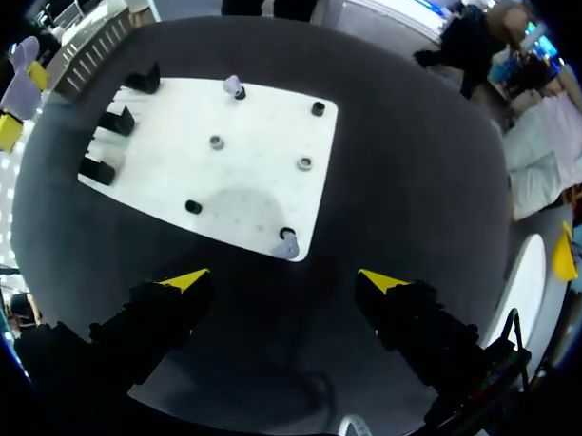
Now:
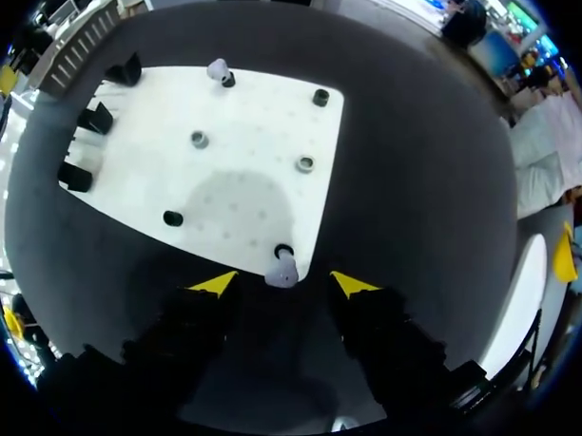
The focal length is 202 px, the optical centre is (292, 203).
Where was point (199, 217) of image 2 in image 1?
[215, 206]
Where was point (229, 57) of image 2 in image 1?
[238, 71]
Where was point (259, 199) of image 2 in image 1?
[266, 192]
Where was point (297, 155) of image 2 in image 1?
[297, 156]
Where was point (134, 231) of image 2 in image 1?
[155, 219]
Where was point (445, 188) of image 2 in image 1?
[430, 185]
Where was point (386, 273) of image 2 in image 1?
[375, 258]
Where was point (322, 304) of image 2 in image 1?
[319, 283]
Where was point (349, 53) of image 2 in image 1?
[344, 67]
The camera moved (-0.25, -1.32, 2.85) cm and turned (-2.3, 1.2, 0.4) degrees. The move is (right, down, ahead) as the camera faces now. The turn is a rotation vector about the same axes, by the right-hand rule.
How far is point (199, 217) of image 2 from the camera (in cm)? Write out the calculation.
Same point in image 1: (215, 206)
Lens distortion: too large to triangulate
Depth by eye ~ 13.0 cm
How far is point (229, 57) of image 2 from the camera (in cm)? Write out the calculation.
Same point in image 1: (238, 71)
Lens distortion: too large to triangulate
Depth by eye ~ 15.6 cm
